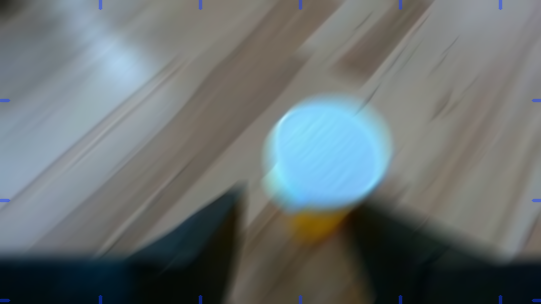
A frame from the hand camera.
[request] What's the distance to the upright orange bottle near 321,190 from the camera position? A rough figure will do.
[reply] 6 cm
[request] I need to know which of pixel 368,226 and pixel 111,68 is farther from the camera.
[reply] pixel 111,68
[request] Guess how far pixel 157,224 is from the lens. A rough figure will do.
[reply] 12 cm
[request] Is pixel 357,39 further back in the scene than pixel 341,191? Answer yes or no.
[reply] yes
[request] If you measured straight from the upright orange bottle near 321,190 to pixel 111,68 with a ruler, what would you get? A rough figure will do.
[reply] 16 cm
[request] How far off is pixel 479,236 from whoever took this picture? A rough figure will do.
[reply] 11 cm
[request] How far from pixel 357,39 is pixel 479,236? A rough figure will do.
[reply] 12 cm
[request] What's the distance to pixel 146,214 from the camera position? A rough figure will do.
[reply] 13 cm
